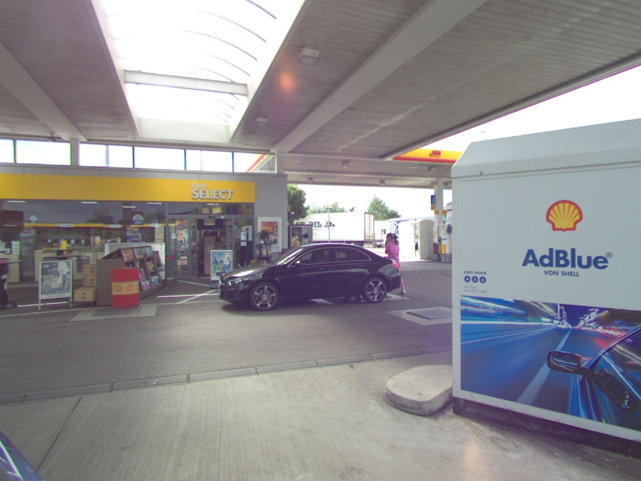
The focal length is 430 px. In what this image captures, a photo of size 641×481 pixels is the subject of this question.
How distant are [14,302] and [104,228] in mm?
12620

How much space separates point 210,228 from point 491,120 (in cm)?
2052

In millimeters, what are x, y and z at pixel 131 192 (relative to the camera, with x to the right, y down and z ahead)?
(-6722, -1654, 15656)

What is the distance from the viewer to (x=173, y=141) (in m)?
15.6

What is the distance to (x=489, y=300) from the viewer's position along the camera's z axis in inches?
414

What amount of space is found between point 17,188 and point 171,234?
495 cm

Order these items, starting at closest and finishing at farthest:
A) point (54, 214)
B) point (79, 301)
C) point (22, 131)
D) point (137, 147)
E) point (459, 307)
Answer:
point (459, 307) → point (79, 301) → point (22, 131) → point (137, 147) → point (54, 214)

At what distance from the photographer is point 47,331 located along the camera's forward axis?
778 centimetres

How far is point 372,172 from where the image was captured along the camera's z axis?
23350mm

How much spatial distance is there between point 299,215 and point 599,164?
41671 millimetres

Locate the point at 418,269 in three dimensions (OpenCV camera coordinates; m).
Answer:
(4.71, 1.35, 20.31)

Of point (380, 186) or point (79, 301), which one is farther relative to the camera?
point (380, 186)

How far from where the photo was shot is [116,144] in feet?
52.1

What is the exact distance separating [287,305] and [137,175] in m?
8.73

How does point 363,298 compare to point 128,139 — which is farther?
point 128,139

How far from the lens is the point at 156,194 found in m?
15.9

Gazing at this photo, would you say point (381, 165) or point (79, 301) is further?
point (381, 165)

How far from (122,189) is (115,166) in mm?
988

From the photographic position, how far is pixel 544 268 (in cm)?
315

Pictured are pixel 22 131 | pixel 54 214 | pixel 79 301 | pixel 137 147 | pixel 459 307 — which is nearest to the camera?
pixel 459 307

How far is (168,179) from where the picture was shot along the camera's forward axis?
16069 mm

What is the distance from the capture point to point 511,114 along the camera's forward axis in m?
3.23

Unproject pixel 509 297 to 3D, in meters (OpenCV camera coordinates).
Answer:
(4.98, 1.45, 11.07)
